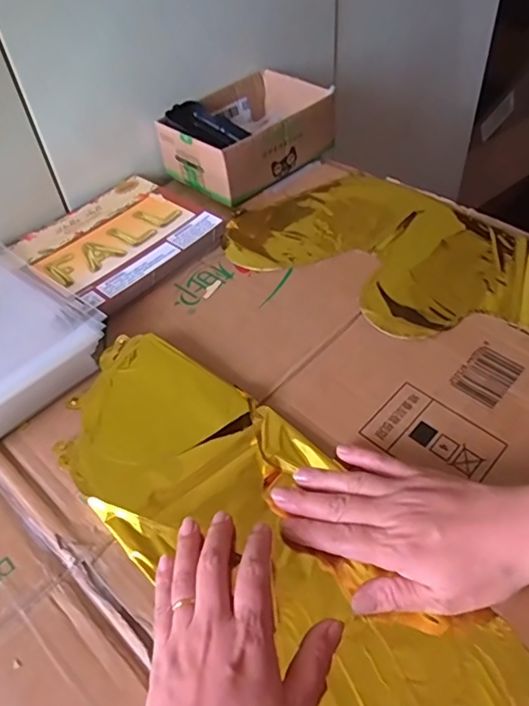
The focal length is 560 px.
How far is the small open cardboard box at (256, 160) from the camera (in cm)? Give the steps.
Opposite edges: (167, 173), (334, 88)
Actual size ≈ 23.3 cm
Size in pixels = √((334 - 167)² + (173 - 88)²) = 187 px
Distance = focal length · actual size / size in pixels = 560 · 23.3 / 187 = 69.8 cm
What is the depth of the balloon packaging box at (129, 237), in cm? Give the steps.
Opposite edges: (10, 249), (222, 218)
Actual size ≈ 23.4 cm
Size in pixels = √((222 - 10)² + (249 - 218)²) = 214 px
Distance = focal length · actual size / size in pixels = 560 · 23.4 / 214 = 61.2 cm
